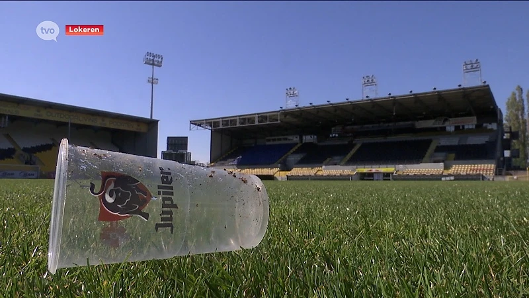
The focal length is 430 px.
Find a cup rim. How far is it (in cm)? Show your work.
Pixel: (58, 206)
Edge pixels: (51, 273), (65, 138)
Size in pixels = √((65 - 51)² + (273 - 138)²) = 136 px
Real size ≈ 7.4 cm
Depth = focal length × real size / size in pixels = 430 × 7.4 / 136 = 23.4 cm
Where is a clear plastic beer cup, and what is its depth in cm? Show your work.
Pixel: (149, 208)
Edge pixels: (53, 208), (268, 210)
Size in pixels = √((268 - 53)² + (210 - 208)²) = 215 px
Real size ≈ 11.8 cm
Depth = focal length × real size / size in pixels = 430 × 11.8 / 215 = 23.6 cm
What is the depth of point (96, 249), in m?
0.233
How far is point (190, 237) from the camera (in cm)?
24.0
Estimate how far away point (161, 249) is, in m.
0.237
